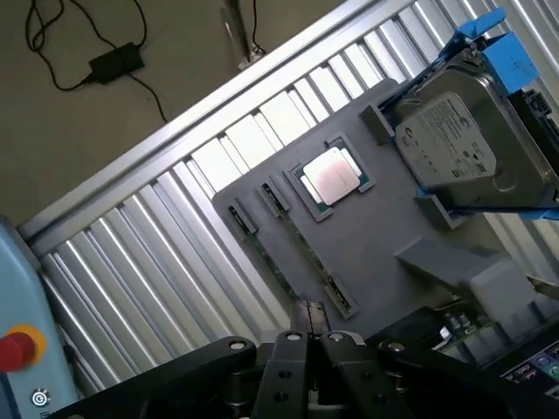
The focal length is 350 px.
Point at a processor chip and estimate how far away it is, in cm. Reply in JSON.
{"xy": [333, 175], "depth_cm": 30.7}
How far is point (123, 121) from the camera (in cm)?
115.4
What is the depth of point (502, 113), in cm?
17.5
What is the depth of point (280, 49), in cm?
32.5
